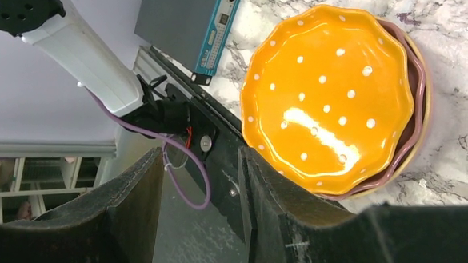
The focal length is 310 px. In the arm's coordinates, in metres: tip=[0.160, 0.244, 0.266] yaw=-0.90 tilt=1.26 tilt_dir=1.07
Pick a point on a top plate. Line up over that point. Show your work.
Top plate: at (326, 99)
Spot straight below the gripper: (382, 161)
Offset right in the image: about -0.053 m
Offset up in the image: about 0.067 m
Image right, in the arm's axes = (cos(yaw), sin(yaw)) = (cos(-0.90), sin(-0.90)) = (0.622, -0.783)
Image up, in the arm's axes = (-sin(yaw), cos(yaw)) = (0.783, 0.622)
Move = offset right * image right + offset up * image up = -0.053 * (0.622, -0.783) + 0.067 * (0.783, 0.622) = (0.019, 0.083) m
Goal = tip + move = (0.160, 0.244) + (0.019, 0.083) = (0.179, 0.327) m
Length of the move = sqrt(0.019^2 + 0.083^2) = 0.085 m
Lined up to begin with (within 0.02 m)? 0.085 >= 0.02, so no
